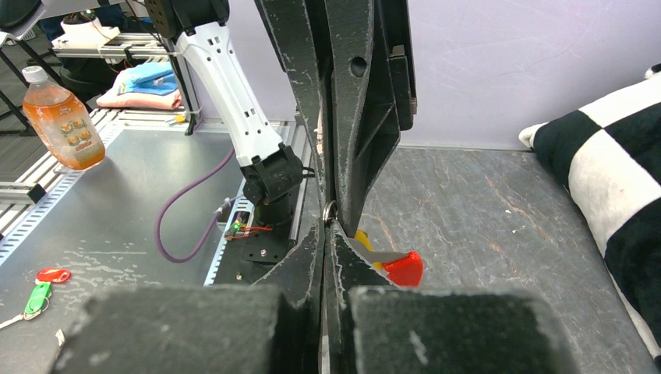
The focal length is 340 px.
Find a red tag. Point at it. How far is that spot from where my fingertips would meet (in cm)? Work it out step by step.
Where the fingertips would meet: at (325, 226), depth ≈ 15.0 cm
Red tag: at (51, 274), depth ≈ 51.7 cm
Forward = object depth − fingertip depth = 51.7 − 15.0 = 36.7 cm
Right of the fingertips ≈ -42.7 cm
Down from the fingertips ≈ 11.7 cm
Total distance = √(forward² + right² + down²) = √(36.7² + (-42.7)² + 11.7²) = 57.5 cm
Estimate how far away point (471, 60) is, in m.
0.698
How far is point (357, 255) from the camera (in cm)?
10.0
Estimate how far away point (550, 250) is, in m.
0.558
